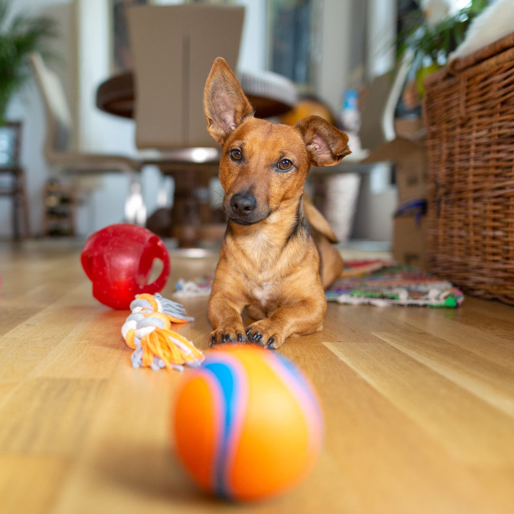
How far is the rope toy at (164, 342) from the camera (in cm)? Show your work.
Endpoints: (131, 357), (203, 357)
True size ~ 17.1 cm
Size in the image = 203 - 131 = 72 px
Focal length ~ 460 px
Distance from the camera = focal length * true size / size in the image = 460 * 17.1 / 72 = 109.3 cm
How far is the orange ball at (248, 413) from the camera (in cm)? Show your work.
Endpoints: (247, 344), (247, 501)
True size ~ 18.6 cm
Size in the image = 501 - 344 = 157 px
Distance from the camera = focal length * true size / size in the image = 460 * 18.6 / 157 = 54.5 cm
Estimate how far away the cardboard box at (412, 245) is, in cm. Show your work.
Endpoints: (410, 215), (409, 264)
True size ~ 32.0 cm
Size in the image = sqrt((410 - 409)**2 + (264 - 215)**2) = 49 px
Distance from the camera = focal length * true size / size in the image = 460 * 32.0 / 49 = 300.4 cm
